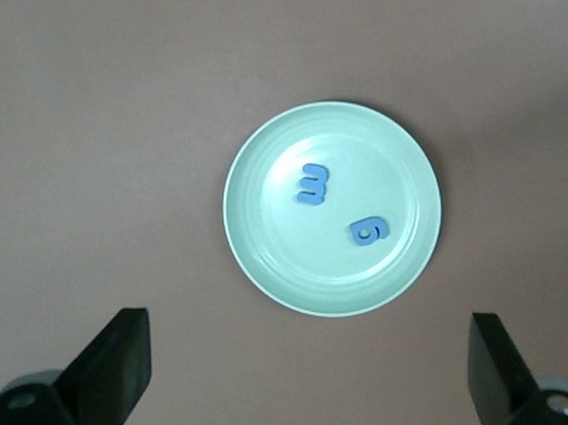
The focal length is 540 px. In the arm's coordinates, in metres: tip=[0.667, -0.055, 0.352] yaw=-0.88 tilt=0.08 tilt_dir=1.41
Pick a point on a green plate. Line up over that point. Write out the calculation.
Green plate: at (333, 197)
Going straight down, the gripper lands at: (355, 189)
Offset right in the picture ≈ -0.020 m
Offset up in the picture ≈ -0.008 m
Picture right, in the arm's axes = (cos(yaw), sin(yaw)) = (cos(-0.88), sin(-0.88)) = (0.637, -0.771)
Picture up, in the arm's axes = (-sin(yaw), cos(yaw)) = (0.771, 0.637)
Move = offset right × picture right + offset up × picture up = -0.020 × (0.637, -0.771) + (-0.008) × (0.771, 0.637) = (-0.019, 0.010) m
Target = tip + move = (0.667, -0.055) + (-0.019, 0.010) = (0.648, -0.045) m
Distance to move = √((-0.019)² + 0.010²) = 0.021 m
Lined up before moving (within 0.02 m)? 0.021 ≥ 0.02, so no
